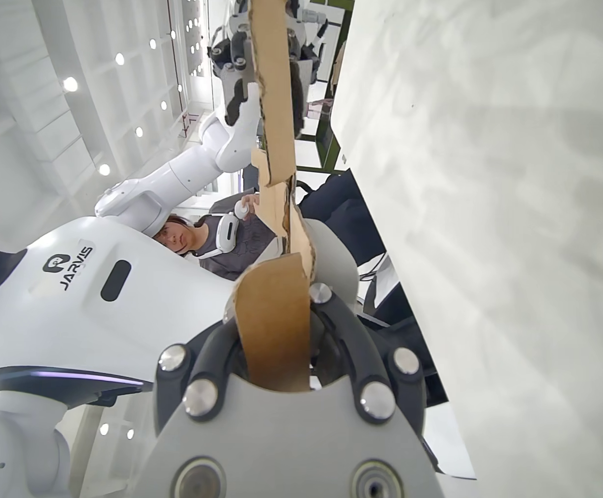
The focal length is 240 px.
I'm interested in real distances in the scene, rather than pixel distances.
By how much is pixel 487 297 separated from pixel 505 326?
25 mm

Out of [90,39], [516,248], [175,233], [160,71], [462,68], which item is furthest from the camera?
[160,71]

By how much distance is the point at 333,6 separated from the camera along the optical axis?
2.102 feet

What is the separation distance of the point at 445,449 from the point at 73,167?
5811 millimetres

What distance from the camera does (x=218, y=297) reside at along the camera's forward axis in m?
0.44

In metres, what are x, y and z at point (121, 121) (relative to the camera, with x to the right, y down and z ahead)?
(-3.794, -2.655, 4.492)

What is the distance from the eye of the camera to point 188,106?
616.8cm

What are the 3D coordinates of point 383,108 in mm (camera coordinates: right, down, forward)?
(127, -222, 349)

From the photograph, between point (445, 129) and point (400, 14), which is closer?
point (445, 129)

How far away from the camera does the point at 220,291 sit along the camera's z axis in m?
0.46

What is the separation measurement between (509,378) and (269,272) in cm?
21.3

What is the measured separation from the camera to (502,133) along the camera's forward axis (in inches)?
6.69

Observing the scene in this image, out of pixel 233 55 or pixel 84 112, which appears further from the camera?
pixel 84 112

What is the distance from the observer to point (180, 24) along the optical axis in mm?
5123

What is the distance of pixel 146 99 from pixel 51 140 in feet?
8.00

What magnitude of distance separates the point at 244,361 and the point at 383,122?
388mm

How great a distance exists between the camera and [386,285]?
2.657 feet

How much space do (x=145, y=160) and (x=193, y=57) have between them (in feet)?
10.06

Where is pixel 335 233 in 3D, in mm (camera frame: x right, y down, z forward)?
(111, -54, 796)

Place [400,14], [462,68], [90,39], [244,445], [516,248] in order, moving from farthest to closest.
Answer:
[90,39] > [400,14] > [462,68] > [516,248] > [244,445]

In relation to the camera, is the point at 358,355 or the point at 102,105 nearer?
the point at 358,355

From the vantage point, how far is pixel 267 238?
1010mm

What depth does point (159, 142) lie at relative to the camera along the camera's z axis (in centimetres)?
574.1
